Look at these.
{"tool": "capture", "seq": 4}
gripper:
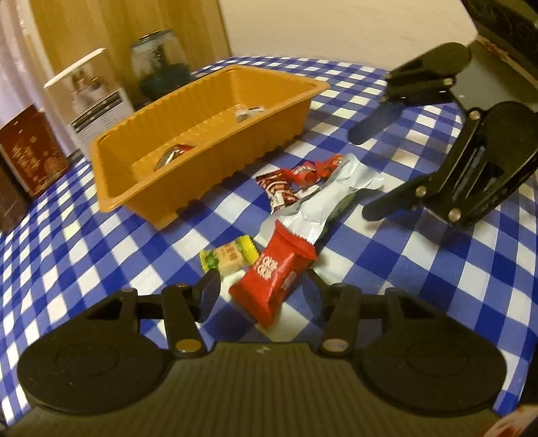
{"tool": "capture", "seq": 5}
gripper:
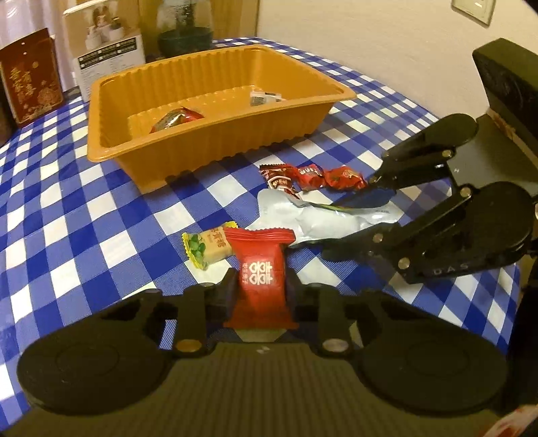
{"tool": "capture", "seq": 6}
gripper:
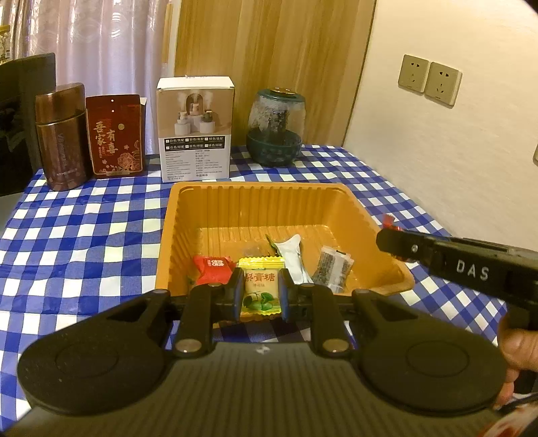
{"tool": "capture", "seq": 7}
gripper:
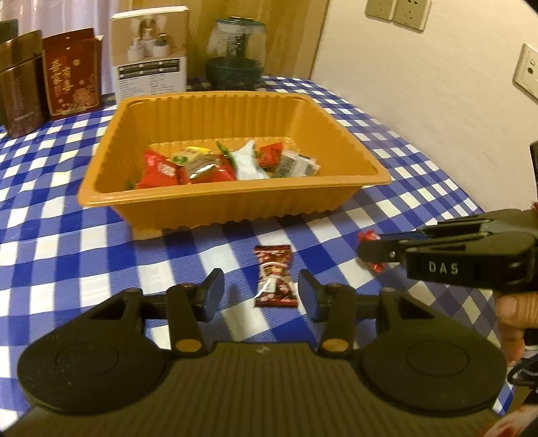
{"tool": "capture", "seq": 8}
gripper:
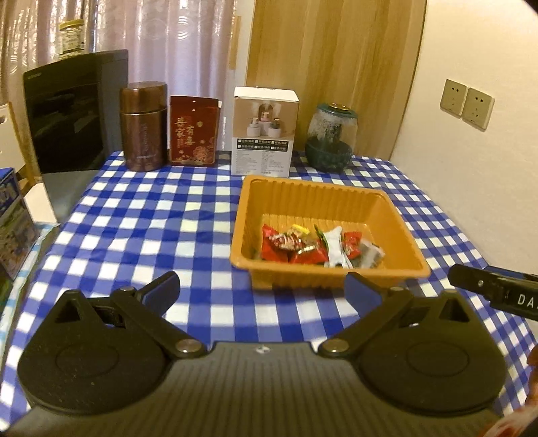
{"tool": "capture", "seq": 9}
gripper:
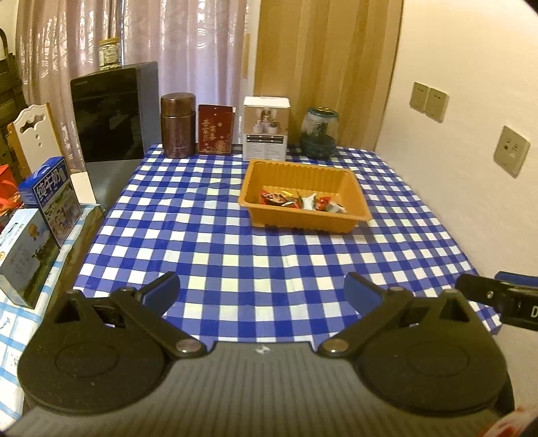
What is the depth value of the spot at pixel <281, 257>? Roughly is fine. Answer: about 463mm
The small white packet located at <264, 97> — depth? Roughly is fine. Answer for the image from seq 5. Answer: about 303mm
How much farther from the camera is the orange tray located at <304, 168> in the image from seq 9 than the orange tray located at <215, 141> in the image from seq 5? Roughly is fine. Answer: 418mm
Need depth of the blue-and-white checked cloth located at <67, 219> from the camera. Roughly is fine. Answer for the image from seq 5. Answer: about 184mm
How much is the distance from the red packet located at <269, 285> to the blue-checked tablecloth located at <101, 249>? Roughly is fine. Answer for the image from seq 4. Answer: about 201mm
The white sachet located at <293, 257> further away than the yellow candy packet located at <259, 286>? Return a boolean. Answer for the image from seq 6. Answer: true
